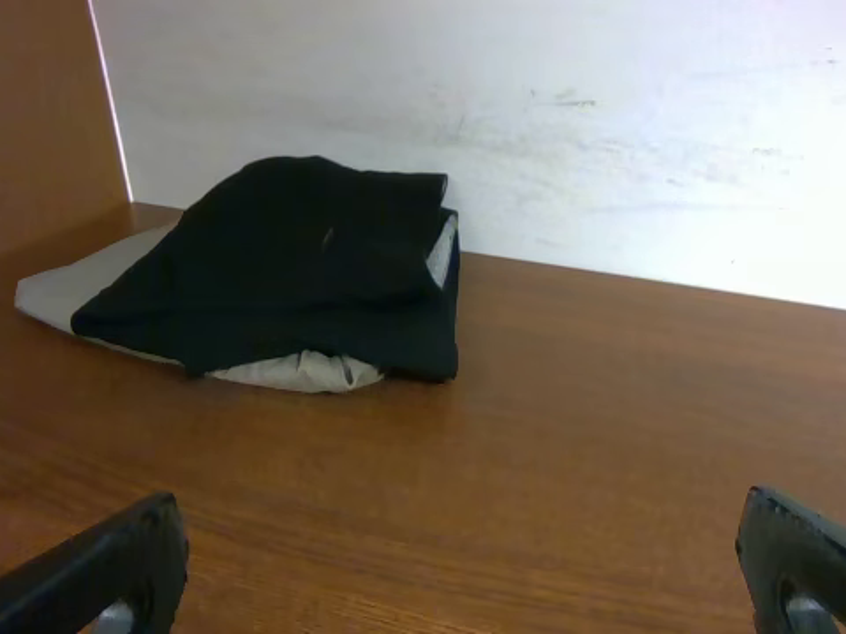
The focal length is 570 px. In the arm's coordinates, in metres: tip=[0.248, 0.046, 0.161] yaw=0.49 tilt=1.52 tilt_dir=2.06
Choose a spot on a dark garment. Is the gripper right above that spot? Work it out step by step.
Dark garment: pixel (282, 273)
Going straight down, the gripper lands: below the picture
Offset right in the picture ~ -0.136 m
Offset up in the picture ~ 0.348 m
Picture right, in the arm's axes = (cos(yaw), sin(yaw)) = (cos(0.49), sin(0.49)) = (0.882, 0.471)
Picture up, in the arm's axes = (-sin(yaw), cos(yaw)) = (-0.471, 0.882)
Move = offset right * picture right + offset up * picture up = -0.136 * (0.882, 0.471) + 0.348 * (-0.471, 0.882) = (-0.284, 0.243) m
Goal = tip + move = (0.248, 0.046) + (-0.284, 0.243) = (-0.036, 0.289) m
Length of the move = sqrt((-0.284)**2 + 0.243**2) = 0.374 m
Lined up (within 0.02 m)? 0.374 >= 0.02, so no
